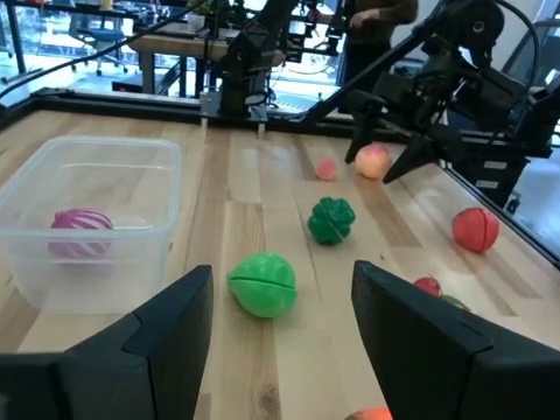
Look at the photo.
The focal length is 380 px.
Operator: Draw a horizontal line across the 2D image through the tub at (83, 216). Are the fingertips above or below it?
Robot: In the 2D image, the fingertips are below the tub at (83, 216).
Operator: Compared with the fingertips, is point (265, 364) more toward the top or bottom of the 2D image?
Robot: Point (265, 364) is closer to the bottom edge than the fingertips.
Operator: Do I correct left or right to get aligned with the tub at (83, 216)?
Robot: Left for the tub at (83, 216).
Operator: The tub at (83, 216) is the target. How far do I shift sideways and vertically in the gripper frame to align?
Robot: Move 140 millimetres left and 49 millimetres down.
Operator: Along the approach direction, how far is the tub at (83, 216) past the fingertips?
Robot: Roughly 185 millimetres.
